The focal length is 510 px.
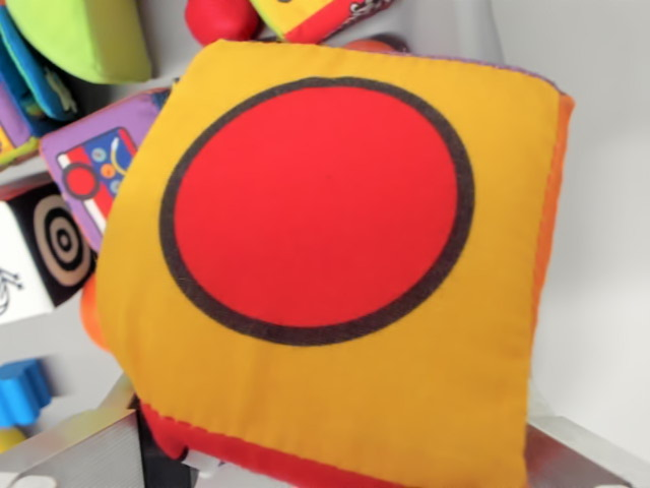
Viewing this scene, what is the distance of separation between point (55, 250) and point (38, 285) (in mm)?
29

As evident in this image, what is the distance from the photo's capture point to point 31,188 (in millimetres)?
348

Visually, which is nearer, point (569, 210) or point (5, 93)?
point (5, 93)

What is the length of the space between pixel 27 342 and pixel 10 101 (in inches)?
8.68

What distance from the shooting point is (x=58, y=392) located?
0.444m

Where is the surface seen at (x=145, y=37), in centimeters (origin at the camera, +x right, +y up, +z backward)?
(-12.8, 14.2, -35.3)

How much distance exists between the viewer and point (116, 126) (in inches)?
11.85

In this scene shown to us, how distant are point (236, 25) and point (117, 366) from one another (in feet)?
0.956

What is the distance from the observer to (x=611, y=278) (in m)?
0.402

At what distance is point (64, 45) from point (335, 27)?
152mm

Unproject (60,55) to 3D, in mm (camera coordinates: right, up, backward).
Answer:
(-154, 107, -291)

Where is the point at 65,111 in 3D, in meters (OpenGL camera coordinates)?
(-0.169, 0.085, -0.326)

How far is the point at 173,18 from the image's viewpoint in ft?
1.146

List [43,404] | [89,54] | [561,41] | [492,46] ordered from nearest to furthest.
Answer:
[492,46], [89,54], [561,41], [43,404]

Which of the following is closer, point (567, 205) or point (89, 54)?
point (89, 54)

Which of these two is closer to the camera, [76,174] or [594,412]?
[76,174]

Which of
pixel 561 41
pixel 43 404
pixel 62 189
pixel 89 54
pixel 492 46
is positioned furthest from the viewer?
pixel 43 404

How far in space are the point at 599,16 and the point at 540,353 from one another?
253 mm

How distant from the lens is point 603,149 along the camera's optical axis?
0.373 metres

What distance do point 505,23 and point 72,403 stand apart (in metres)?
0.454

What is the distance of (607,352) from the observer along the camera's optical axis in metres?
0.422

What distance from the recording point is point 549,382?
0.431 m

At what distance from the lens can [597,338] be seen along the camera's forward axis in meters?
0.418
